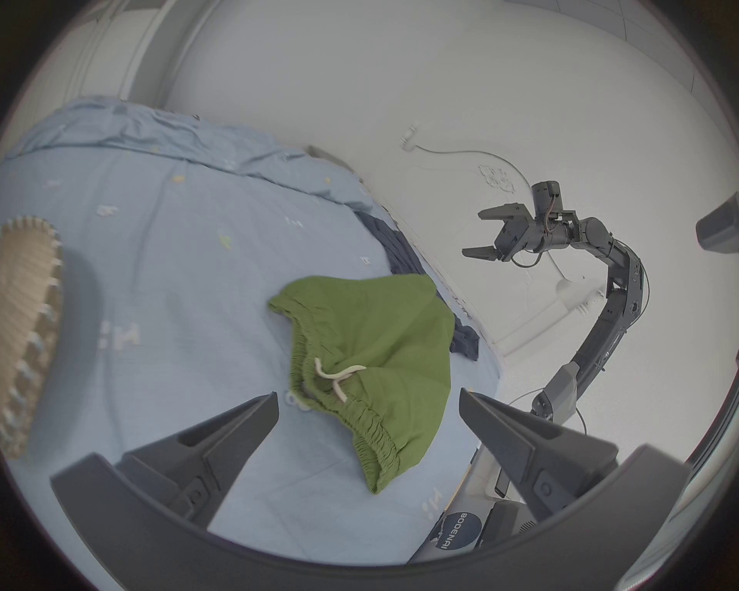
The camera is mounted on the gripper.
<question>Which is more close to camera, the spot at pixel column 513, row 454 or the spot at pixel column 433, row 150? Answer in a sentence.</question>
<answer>The spot at pixel column 513, row 454 is in front.</answer>
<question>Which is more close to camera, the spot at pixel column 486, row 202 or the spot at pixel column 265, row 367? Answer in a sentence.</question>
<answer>The spot at pixel column 265, row 367 is in front.</answer>
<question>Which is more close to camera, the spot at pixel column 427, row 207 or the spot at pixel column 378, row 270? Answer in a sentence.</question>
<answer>The spot at pixel column 378, row 270 is in front.</answer>
